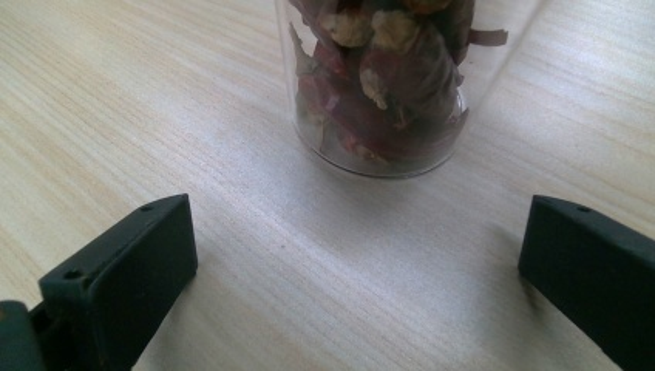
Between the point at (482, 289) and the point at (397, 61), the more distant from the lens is the point at (482, 289).
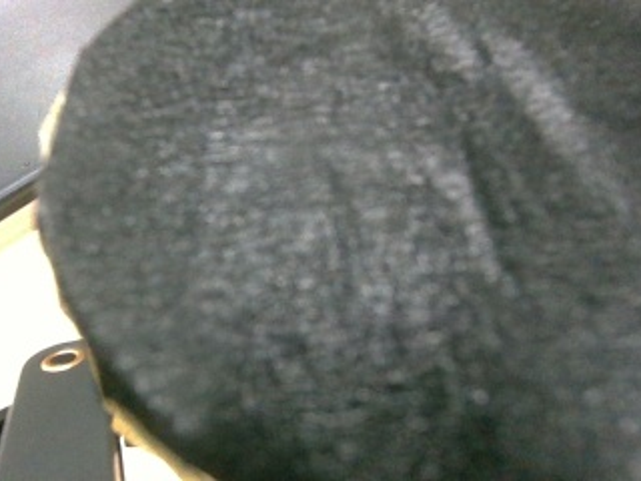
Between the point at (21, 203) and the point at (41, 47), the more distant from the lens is the point at (41, 47).
